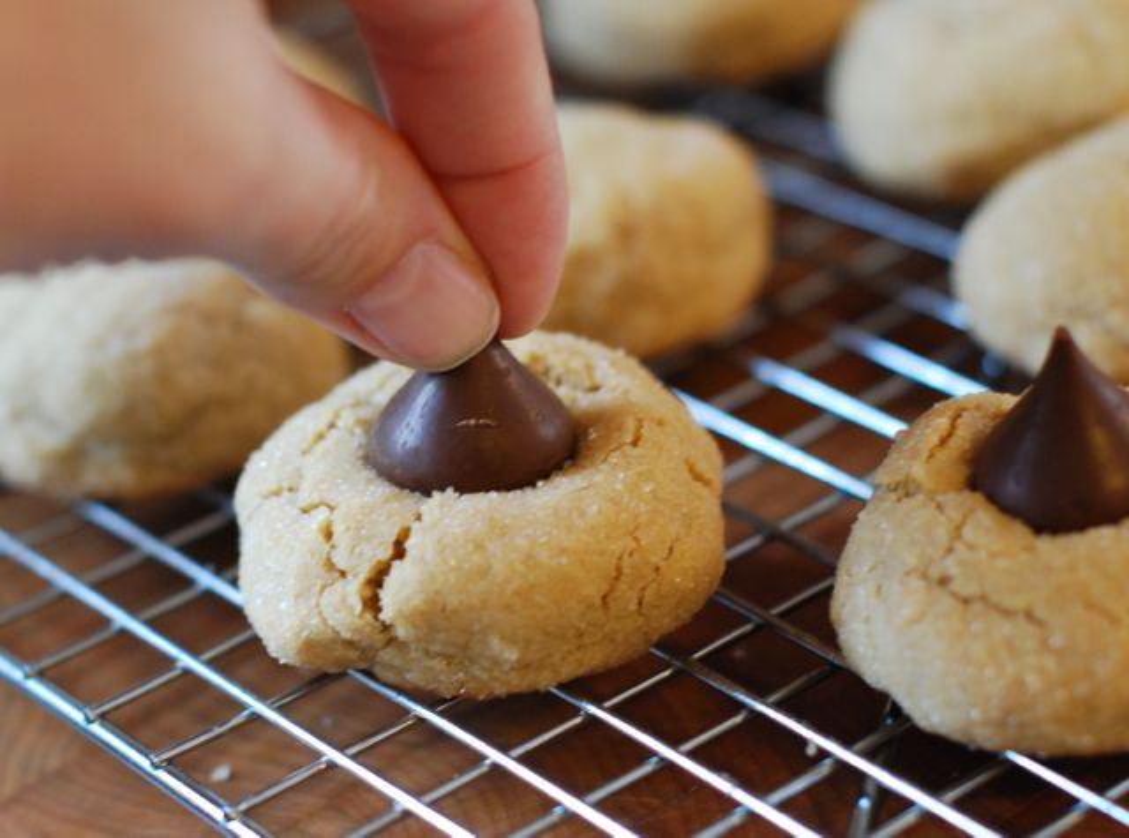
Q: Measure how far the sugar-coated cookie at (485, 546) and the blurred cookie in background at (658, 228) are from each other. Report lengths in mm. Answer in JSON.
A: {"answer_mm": 92}
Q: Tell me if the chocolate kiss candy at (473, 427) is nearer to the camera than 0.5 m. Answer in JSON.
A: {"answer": true}
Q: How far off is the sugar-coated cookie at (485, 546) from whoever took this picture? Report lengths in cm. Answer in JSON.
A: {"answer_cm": 25.1}
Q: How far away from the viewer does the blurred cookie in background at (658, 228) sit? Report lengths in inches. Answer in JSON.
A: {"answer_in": 13.1}
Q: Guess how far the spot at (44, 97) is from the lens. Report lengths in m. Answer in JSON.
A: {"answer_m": 0.196}
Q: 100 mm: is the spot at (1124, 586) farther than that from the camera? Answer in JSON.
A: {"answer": true}
